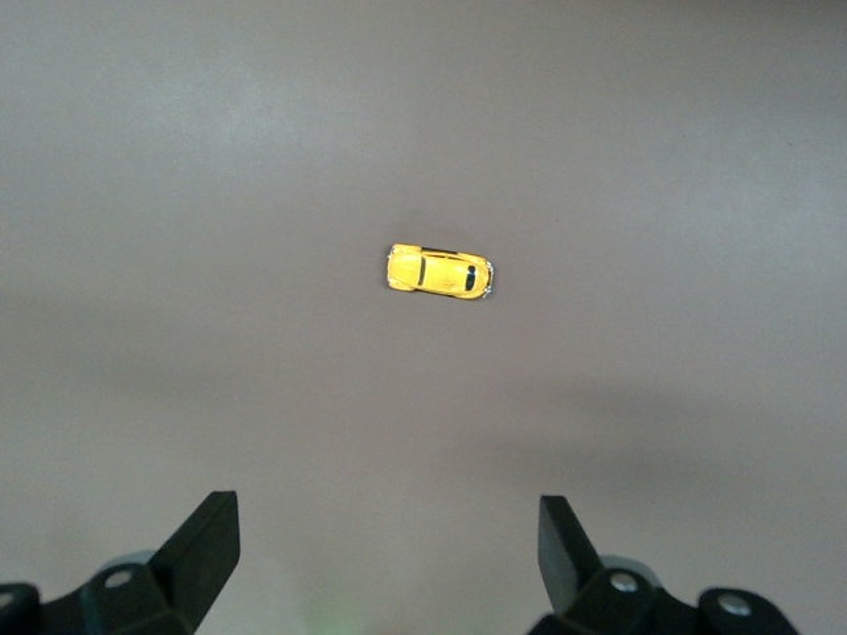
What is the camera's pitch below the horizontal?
80°
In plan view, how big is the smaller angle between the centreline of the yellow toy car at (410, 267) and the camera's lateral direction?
7°
